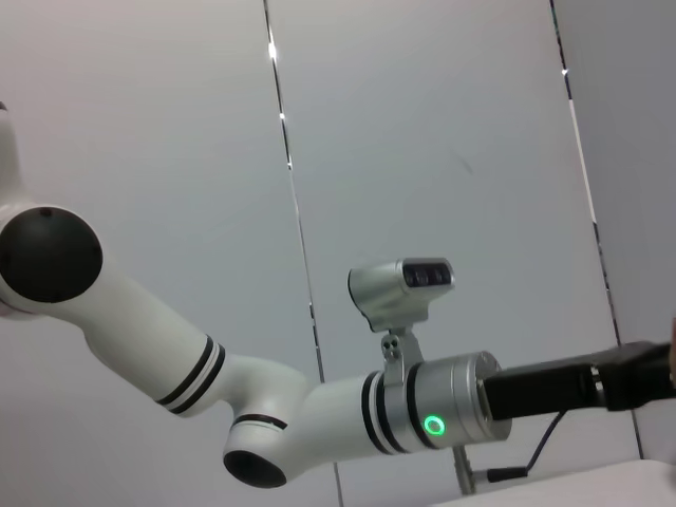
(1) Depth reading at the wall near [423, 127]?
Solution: About 85.2 cm.
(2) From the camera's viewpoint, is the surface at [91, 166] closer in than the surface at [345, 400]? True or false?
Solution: False.
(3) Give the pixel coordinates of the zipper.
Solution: I'd need a view that shows the zipper, and this one doesn't.
